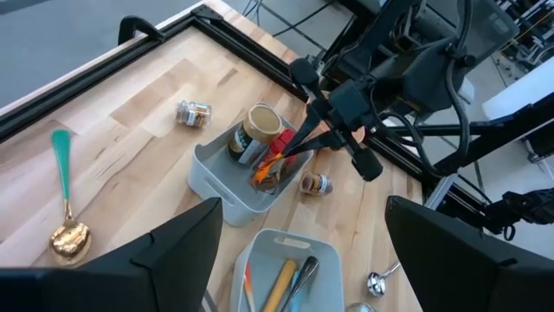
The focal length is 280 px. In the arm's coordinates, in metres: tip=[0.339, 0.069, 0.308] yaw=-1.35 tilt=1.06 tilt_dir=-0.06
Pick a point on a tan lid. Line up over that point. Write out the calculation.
Tan lid: pixel (259, 128)
Where the gripper would land: below the picture
Error right in the picture ~ 0.060 m
Error up in the picture ~ 0.243 m
Picture right, in the arm's axes = (cos(yaw), sin(yaw)) = (cos(-1.35), sin(-1.35)) = (0.219, -0.976)
Picture up, in the arm's axes = (-sin(yaw), cos(yaw)) = (0.976, 0.219)
Move = error right * picture right + error up * picture up = 0.060 * (0.219, -0.976) + 0.243 * (0.976, 0.219) = (0.250, -0.005) m
Target = tip + move = (0.339, 0.069) + (0.250, -0.005) = (0.589, 0.064) m
Length of the move = sqrt(0.250**2 + (-0.005)**2) = 0.250 m
Lined up already (within 0.02 m)? 0.250 >= 0.02, so no
